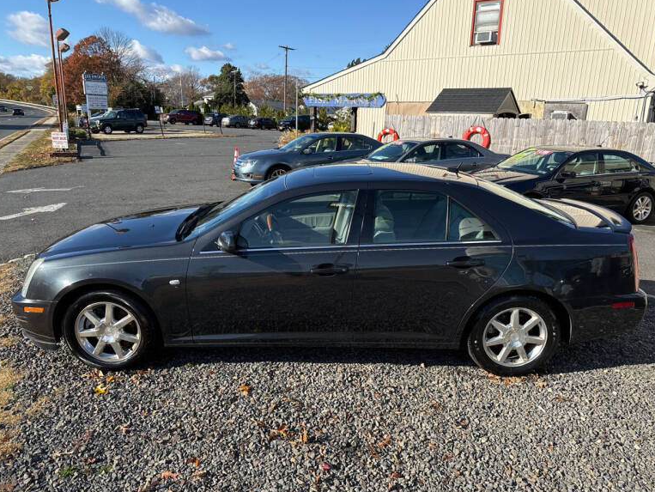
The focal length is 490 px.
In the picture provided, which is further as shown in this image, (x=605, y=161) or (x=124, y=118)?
(x=124, y=118)

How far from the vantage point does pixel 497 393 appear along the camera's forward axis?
11.9 ft

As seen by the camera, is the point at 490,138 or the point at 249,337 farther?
the point at 490,138

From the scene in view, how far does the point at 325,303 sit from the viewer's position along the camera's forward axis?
12.1 feet

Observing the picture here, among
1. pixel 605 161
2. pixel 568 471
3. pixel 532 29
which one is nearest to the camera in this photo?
pixel 568 471

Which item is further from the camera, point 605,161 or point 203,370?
point 605,161

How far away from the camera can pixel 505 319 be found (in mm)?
3803

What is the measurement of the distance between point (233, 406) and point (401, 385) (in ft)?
4.11

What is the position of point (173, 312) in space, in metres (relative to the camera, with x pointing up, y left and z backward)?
(-0.51, 1.16, -3.71)

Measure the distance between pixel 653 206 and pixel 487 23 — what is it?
1461 cm

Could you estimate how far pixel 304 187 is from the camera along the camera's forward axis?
3822mm

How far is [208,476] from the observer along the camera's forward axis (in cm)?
277

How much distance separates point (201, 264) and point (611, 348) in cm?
364

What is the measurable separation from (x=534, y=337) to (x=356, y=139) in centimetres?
1060

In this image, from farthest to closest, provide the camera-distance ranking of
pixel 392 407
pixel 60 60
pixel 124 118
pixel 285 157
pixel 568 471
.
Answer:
pixel 124 118 → pixel 60 60 → pixel 285 157 → pixel 392 407 → pixel 568 471

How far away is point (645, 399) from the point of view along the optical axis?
140 inches

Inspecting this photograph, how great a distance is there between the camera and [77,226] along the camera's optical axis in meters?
8.67

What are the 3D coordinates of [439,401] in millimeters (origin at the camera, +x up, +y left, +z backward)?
(-1124, -807, -3511)

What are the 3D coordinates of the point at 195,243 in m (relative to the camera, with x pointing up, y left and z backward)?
(0.02, 1.00, -3.71)

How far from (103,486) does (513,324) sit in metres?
2.98

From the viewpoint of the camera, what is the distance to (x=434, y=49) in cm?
2288

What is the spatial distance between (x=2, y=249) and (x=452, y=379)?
22.2ft

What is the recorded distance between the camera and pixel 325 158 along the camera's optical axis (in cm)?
1320
